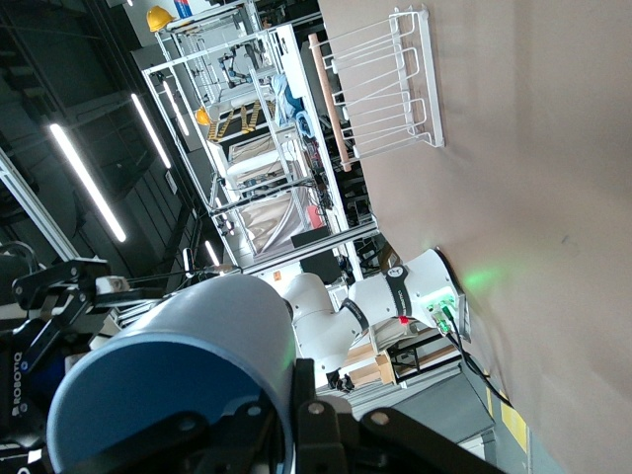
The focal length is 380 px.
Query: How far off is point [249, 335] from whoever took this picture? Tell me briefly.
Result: Approximately 13.0 cm.
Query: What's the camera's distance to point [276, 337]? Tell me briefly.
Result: Roughly 14.4 cm.
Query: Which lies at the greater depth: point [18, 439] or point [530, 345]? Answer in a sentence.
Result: Point [530, 345] is deeper.
